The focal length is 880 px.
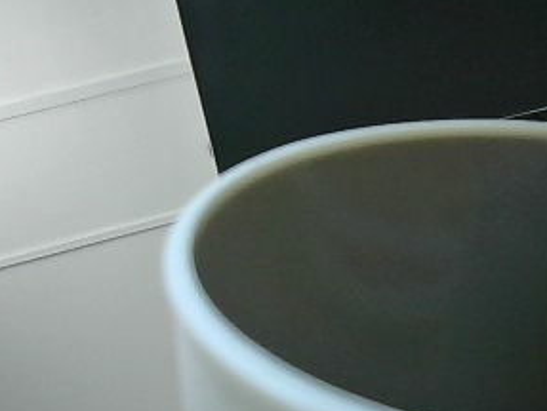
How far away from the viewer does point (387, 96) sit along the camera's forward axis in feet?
2.370

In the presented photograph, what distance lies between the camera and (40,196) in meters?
2.686

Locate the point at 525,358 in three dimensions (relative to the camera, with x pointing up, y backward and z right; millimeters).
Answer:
(-23, -127, 37)

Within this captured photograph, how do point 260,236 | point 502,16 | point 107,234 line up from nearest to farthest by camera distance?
point 260,236 < point 502,16 < point 107,234

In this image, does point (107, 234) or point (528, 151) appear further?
point (107, 234)

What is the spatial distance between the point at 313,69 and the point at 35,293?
7.225ft

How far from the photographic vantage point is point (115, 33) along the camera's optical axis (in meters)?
2.550

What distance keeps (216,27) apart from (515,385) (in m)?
0.634

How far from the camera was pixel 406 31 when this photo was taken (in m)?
0.725

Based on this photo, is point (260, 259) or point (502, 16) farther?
point (502, 16)

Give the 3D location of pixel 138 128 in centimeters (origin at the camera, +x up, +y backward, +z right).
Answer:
(22.4, -263.1, -38.4)

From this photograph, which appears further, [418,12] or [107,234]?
[107,234]

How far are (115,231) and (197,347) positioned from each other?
8.740ft

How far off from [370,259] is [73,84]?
2.560m

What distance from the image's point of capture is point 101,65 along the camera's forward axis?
2577mm

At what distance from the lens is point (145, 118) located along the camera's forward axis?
103.23 inches

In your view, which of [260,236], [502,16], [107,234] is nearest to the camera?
[260,236]

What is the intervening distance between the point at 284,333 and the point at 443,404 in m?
0.029

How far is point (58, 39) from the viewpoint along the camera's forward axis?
8.382 ft

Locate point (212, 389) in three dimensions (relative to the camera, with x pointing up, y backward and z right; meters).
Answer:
(-0.019, -0.091, -0.006)

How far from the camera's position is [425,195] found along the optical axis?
0.401 ft

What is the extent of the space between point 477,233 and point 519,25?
64.2cm

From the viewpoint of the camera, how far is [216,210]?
11.6 cm
